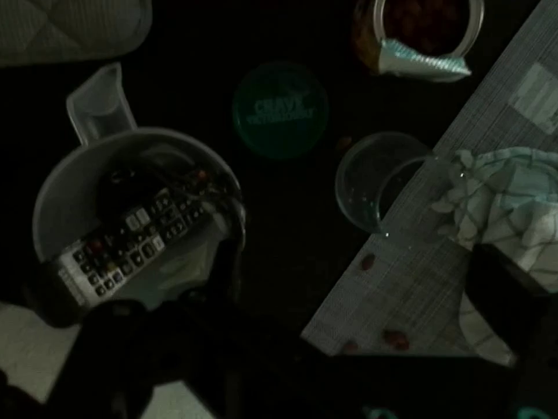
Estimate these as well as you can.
### Reading this image like a line of Arabic text, which would you reach first, the green lid or the cup? Return JSON.
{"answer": "the green lid"}

### Scanning the image from right to left, is the cup passed before the green lid? Return JSON.
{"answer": "no"}

### Which has less clearance from the photo's bottom edge, the green lid or the cup? Return JSON.
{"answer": "the cup"}

